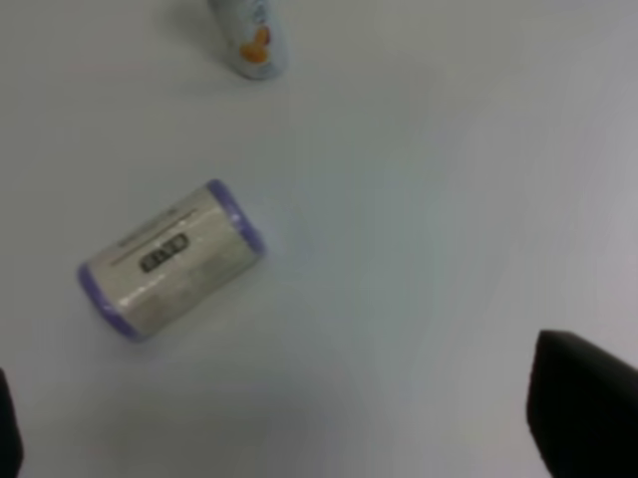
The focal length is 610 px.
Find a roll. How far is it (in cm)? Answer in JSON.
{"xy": [168, 260], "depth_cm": 40.2}
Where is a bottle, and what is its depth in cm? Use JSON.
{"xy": [249, 40], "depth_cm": 49.5}
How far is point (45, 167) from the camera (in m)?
0.541
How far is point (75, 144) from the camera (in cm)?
54.6
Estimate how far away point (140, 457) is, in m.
0.408
